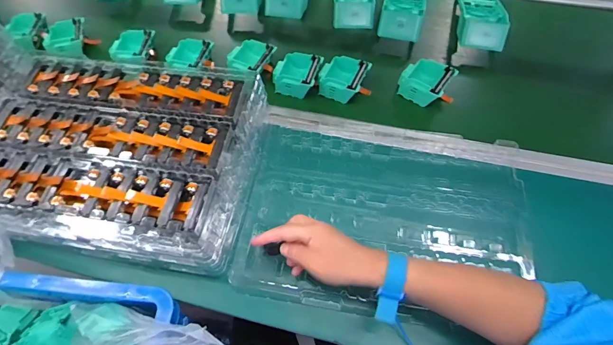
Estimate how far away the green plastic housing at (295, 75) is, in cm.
63.2
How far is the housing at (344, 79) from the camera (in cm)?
62.5
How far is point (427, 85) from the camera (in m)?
0.597
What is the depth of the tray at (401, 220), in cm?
49.8
